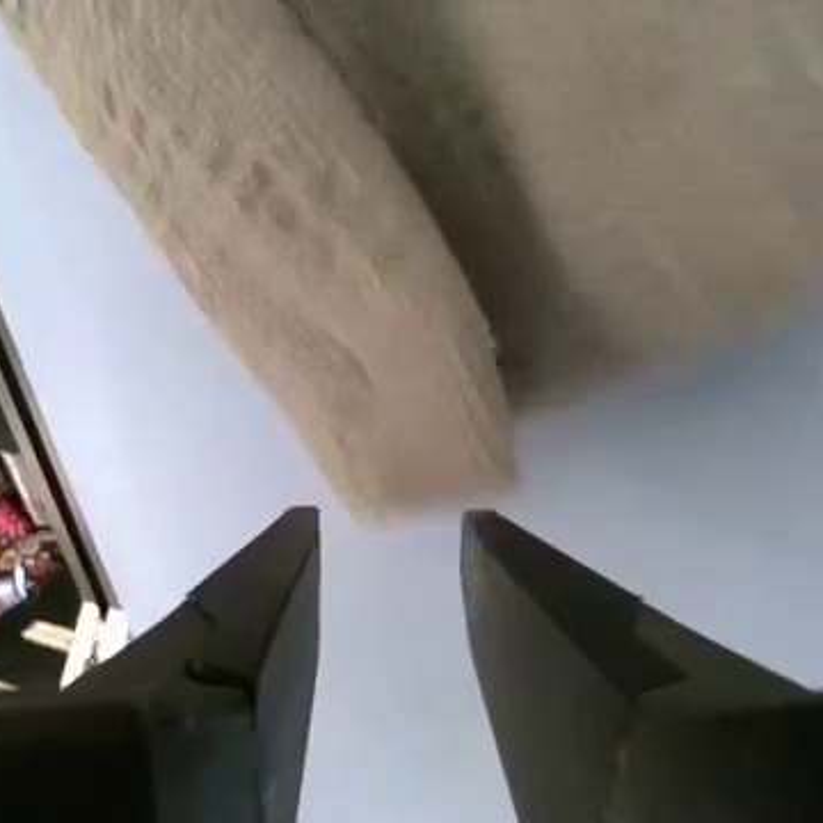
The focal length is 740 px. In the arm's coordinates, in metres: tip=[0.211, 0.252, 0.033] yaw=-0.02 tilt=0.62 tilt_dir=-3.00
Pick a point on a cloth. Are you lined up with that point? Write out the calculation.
Cloth: at (666, 156)
Spot straight below the gripper: (447, 482)
Offset right in the image ≈ 0.023 m
Offset up in the image ≈ 0.053 m
Image right, in the arm's axes = (cos(yaw), sin(yaw)) = (cos(-0.02), sin(-0.02)) = (1.000, -0.020)
Image up, in the arm's axes = (-sin(yaw), cos(yaw)) = (0.020, 1.000)
Move = offset right * image right + offset up * image up = 0.023 * (1.000, -0.020) + 0.053 * (0.020, 1.000) = (0.024, 0.053) m
New position = tip + move = (0.211, 0.252) + (0.024, 0.053) = (0.235, 0.305) m
Distance to move = sqrt(0.024^2 + 0.053^2) = 0.058 m
Lined up (within 0.02 m)? 0.058 >= 0.02, so no
